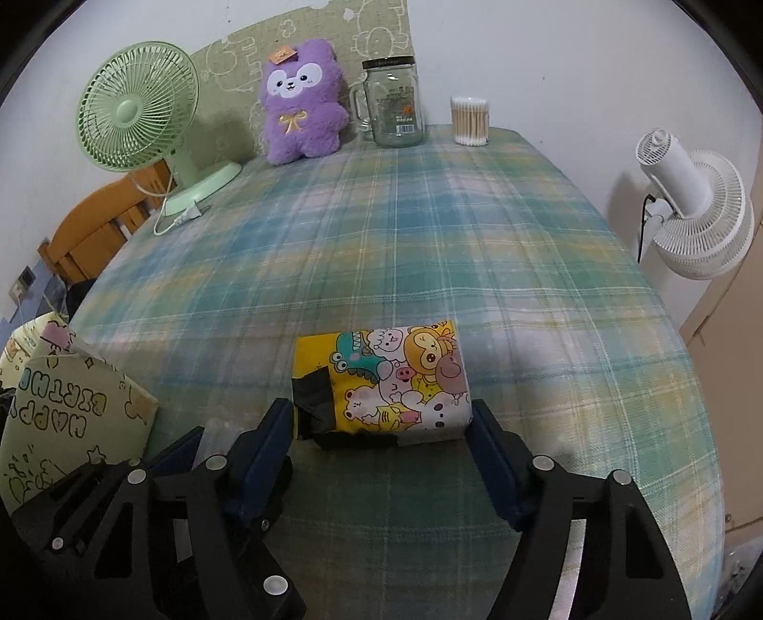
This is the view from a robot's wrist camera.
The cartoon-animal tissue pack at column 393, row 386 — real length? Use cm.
close to 7.2 cm
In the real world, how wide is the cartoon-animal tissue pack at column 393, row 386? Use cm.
That'd be about 5.0 cm.
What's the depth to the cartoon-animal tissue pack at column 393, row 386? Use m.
It's 0.117 m away.
